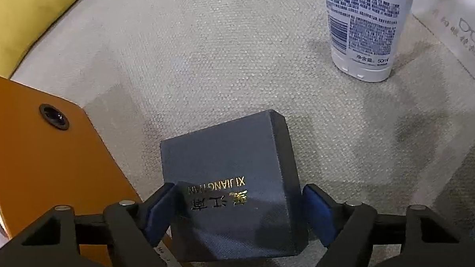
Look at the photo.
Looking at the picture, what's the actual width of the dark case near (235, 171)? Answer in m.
0.058 m.
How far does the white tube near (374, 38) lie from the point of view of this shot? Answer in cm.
13.0 cm.
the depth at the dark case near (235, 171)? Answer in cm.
13.9 cm.
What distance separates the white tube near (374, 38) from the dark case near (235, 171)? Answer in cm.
9.2 cm.
